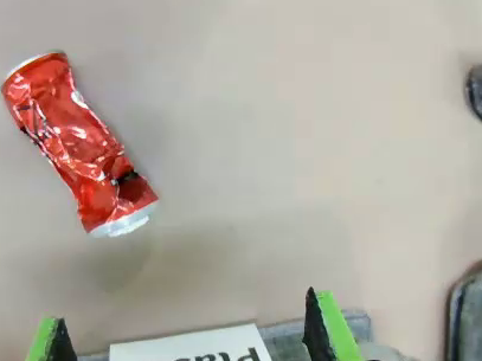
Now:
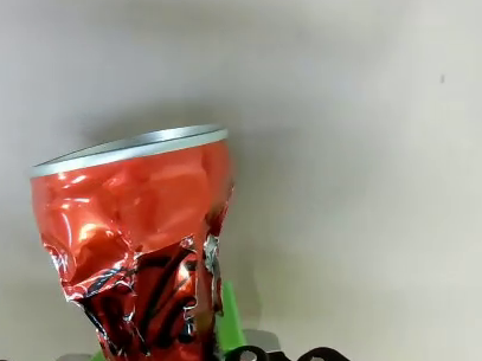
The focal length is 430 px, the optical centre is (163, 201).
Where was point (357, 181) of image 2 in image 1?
[164, 58]
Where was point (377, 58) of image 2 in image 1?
[151, 2]
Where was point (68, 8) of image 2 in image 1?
[5, 34]
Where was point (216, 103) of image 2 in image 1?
[83, 49]
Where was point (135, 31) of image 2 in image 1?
[38, 33]
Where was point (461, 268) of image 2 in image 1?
[254, 81]
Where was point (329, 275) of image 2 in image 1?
[172, 108]
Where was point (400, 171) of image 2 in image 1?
[186, 45]
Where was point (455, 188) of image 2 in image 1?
[224, 43]
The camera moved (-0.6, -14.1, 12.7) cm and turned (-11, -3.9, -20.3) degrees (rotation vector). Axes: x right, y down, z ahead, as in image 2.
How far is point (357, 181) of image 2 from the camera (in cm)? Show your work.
Same point in image 1: (164, 58)
Lens distortion: too large to triangulate
Estimated depth ≈ 15.0 cm
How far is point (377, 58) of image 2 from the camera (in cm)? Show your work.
Same point in image 1: (151, 2)
Lens distortion: too large to triangulate
Estimated depth ≈ 13.9 cm
